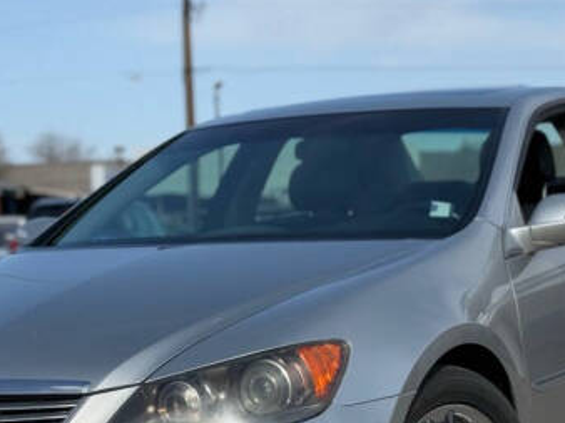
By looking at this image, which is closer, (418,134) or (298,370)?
(298,370)

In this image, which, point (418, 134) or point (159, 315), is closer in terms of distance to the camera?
point (159, 315)

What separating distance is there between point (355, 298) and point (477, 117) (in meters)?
1.42

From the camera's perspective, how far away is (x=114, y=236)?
19.3 feet

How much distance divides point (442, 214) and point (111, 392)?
1509 mm

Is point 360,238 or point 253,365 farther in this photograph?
point 360,238

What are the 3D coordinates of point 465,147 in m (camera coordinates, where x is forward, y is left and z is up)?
(5.67, -0.61, 0.21)

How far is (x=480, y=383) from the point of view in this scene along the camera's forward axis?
488cm

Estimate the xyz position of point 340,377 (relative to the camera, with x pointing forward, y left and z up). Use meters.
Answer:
(4.38, -0.15, -0.43)

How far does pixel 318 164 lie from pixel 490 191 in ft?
2.24

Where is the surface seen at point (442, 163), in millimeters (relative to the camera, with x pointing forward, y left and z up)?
(5632, -528, 160)

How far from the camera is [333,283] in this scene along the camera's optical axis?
4.72m

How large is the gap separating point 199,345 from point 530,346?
1285 millimetres

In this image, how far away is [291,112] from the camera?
6.27 meters

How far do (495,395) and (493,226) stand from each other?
60 centimetres

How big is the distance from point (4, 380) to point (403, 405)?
105 centimetres

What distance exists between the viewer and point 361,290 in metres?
4.67

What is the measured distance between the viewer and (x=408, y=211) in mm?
5438

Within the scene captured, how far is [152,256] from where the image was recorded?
17.4 ft

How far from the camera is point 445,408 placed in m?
4.75

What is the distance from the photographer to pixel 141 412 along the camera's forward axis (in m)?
4.25
